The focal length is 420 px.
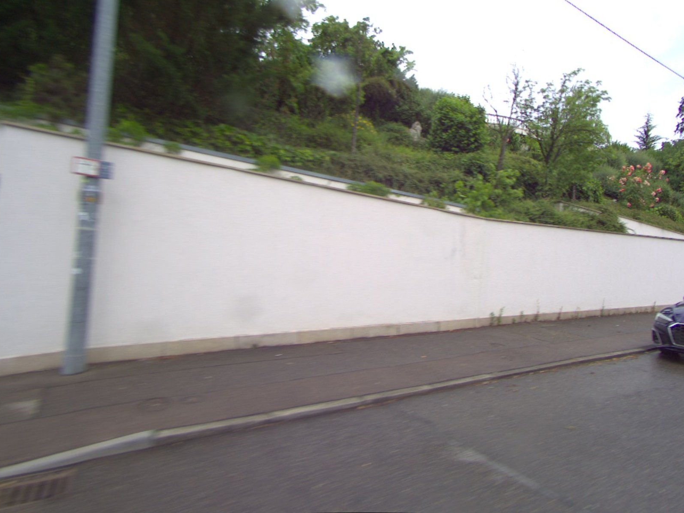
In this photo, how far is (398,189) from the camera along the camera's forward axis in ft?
33.3

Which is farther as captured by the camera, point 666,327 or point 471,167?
point 471,167

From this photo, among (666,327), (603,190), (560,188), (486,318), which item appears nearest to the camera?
(666,327)

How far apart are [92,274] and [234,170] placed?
233cm

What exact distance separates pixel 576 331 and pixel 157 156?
8.43 m

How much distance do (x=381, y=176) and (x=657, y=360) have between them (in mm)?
6431

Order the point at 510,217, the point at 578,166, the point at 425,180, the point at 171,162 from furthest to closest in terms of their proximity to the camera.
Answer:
the point at 578,166 → the point at 425,180 → the point at 510,217 → the point at 171,162

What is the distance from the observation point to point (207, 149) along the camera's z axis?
23.0 feet

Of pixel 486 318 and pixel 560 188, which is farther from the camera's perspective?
pixel 560 188

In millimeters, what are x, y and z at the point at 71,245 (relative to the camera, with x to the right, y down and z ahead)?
(-3300, -130, 5369)

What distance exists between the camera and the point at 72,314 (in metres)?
5.16

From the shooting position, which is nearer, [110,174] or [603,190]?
[110,174]

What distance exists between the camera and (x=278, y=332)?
675 cm

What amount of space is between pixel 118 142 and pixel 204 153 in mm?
1225

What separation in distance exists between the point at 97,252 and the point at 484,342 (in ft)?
19.9

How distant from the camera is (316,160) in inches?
369

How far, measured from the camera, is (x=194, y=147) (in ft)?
26.8

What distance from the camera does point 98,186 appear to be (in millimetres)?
5619

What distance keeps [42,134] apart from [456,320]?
734 cm

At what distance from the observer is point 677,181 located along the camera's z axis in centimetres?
2862

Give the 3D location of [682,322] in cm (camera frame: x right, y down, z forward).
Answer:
(548, 102, 644)

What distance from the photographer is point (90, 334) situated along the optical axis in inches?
220

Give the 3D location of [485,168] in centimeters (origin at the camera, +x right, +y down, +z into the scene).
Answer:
(428, -250, 1229)
